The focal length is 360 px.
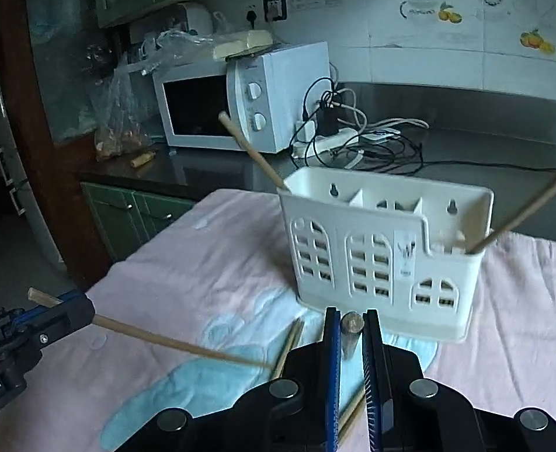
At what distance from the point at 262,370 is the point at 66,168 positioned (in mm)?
1165

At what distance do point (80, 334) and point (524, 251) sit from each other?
60.4 cm

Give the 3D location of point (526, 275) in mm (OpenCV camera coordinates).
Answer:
(299, 62, 358)

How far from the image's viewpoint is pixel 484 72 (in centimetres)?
78.2

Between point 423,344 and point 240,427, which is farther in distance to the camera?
point 423,344

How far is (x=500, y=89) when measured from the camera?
0.780m

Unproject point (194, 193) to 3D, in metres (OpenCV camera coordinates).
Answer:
(-0.197, -0.076, 0.824)

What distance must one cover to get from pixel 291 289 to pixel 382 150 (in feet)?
1.652

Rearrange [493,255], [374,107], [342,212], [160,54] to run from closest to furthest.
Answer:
[342,212]
[493,255]
[160,54]
[374,107]

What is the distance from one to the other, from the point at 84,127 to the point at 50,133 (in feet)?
0.633

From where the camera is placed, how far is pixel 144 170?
0.991 m

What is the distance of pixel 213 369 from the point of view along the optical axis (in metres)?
0.343

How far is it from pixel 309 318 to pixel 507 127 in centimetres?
80.1

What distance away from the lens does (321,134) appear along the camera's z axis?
85.0cm

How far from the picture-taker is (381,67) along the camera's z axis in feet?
3.093

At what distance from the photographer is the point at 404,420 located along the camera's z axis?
64mm

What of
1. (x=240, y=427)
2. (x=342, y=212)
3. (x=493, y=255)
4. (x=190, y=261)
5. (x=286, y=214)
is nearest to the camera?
(x=240, y=427)

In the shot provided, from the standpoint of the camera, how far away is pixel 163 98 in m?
0.996

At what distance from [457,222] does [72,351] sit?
476 mm

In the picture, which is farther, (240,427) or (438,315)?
(438,315)

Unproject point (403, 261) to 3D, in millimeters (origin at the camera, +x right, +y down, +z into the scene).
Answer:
(106, 31, 293)

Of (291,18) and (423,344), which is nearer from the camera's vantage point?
(423,344)

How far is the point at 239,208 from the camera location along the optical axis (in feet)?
2.083
